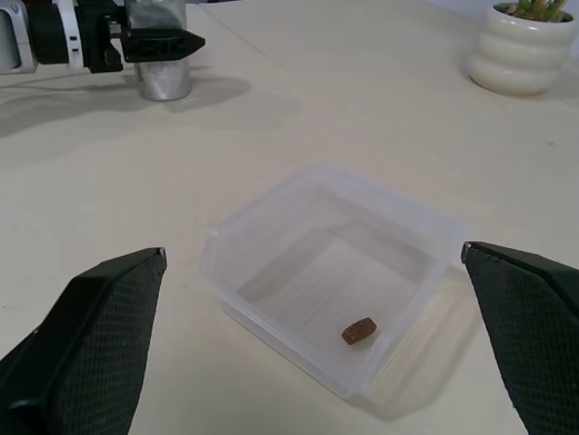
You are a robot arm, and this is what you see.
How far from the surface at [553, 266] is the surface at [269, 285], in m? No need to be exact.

Approx. 0.20 m

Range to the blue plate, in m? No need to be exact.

I don't see the blue plate anywhere in the frame.

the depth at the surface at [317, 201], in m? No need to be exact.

Approx. 0.33 m

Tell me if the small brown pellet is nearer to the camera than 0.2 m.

No

